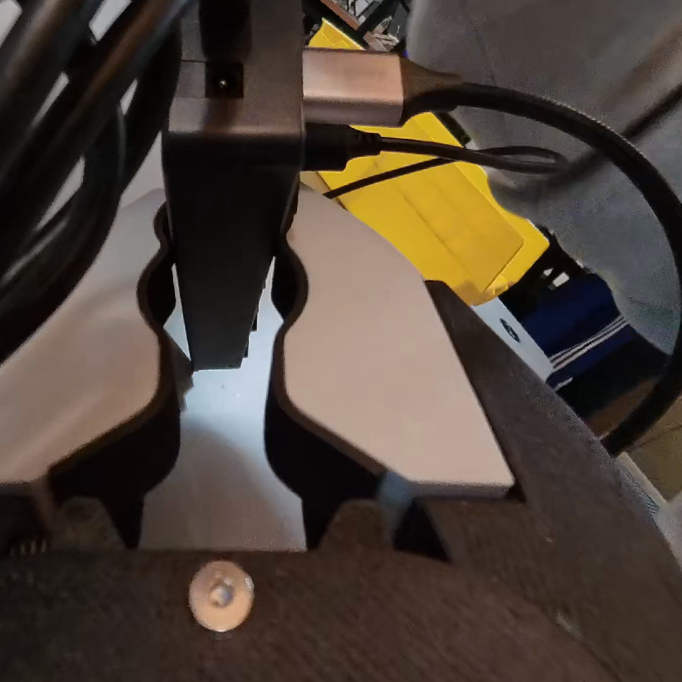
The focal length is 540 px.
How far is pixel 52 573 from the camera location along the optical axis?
0.053 m

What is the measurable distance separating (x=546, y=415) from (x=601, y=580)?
2.1 centimetres

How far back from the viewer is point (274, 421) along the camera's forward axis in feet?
0.262

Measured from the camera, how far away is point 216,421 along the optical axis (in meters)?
0.223

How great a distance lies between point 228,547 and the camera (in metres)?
0.196

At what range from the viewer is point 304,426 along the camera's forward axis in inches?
2.94

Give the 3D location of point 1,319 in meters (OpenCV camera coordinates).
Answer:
(-0.040, -0.002, 0.057)

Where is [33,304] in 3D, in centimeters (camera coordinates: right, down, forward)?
(-3.8, -0.4, 6.0)

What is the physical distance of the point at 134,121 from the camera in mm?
66

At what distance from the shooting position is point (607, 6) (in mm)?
170

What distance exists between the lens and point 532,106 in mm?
114

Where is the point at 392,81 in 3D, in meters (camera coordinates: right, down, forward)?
(0.010, -0.050, 0.099)

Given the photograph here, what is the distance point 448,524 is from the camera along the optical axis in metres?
0.069
